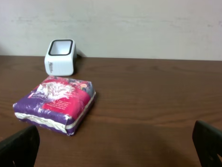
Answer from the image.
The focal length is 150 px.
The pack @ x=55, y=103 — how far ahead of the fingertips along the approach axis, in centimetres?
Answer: 16.9 cm
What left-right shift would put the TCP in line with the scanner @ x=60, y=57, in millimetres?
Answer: 159 mm to the left
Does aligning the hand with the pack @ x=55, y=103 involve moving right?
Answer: nope
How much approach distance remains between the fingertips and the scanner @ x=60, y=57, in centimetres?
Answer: 37.5 cm
